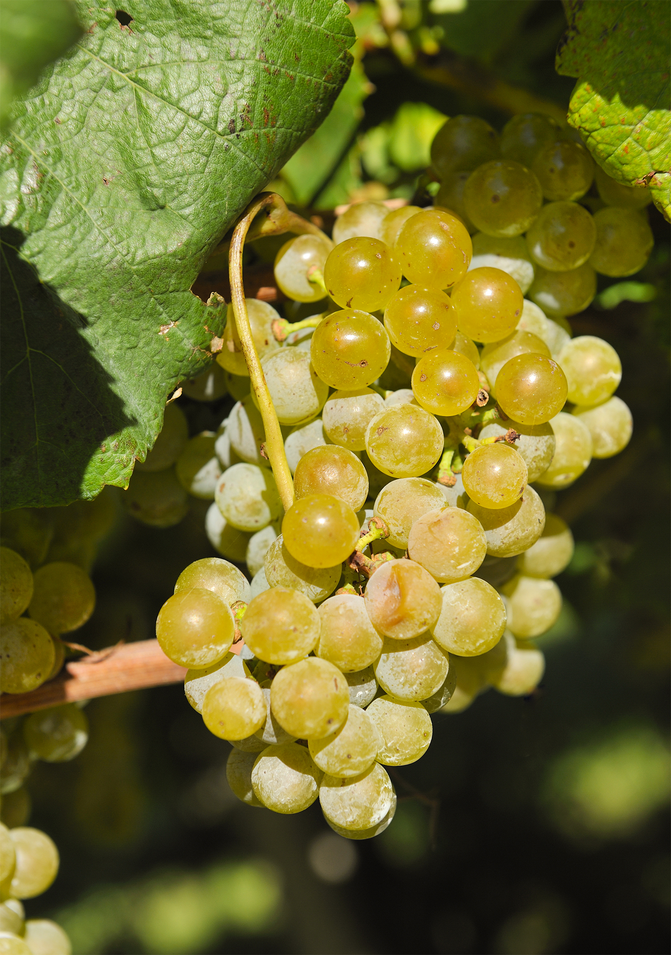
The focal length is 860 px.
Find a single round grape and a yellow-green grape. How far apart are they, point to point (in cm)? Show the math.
Single round grape: at (280, 625), depth ≈ 15.3 cm
Yellow-green grape: at (195, 628), depth ≈ 16.1 cm
Difference across the image ≈ 1.6 cm
Depth difference = 16.1 - 15.3 = 0.8 cm
Straight-line distance = sqrt(difference across the image^2 + depth difference^2) = sqrt(1.6^2 + 0.8^2) = 1.8 cm
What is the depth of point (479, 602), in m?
0.17
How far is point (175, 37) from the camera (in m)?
0.17
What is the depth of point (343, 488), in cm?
16.5
